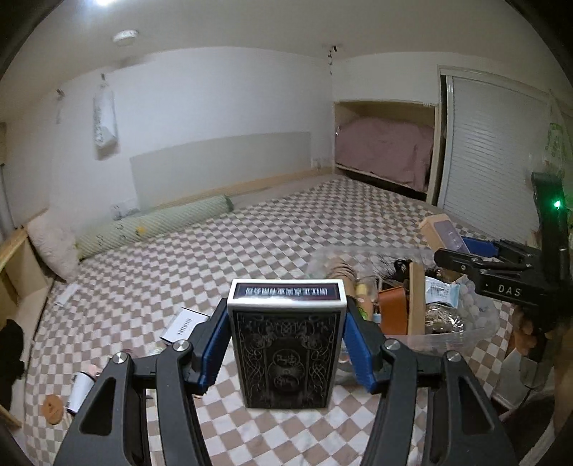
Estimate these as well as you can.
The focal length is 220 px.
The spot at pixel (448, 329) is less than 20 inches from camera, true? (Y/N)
Y
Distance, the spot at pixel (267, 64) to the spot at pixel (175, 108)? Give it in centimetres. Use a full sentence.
distance from the spot at pixel (267, 64) to the spot at pixel (175, 108) is roughly 60.9 centimetres
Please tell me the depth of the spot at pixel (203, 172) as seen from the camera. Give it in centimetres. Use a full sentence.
From the viewpoint of this photo, the spot at pixel (203, 172) is 112.3 centimetres away.
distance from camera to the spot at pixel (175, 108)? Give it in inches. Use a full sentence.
From the lens, the spot at pixel (175, 108) is about 34.2 inches away.
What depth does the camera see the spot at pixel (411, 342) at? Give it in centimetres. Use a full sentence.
The estimated depth of the spot at pixel (411, 342) from the camera is 25.6 centimetres.
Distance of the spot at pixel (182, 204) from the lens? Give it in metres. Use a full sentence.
From where the picture was taken, the spot at pixel (182, 204) is about 1.111 metres away.
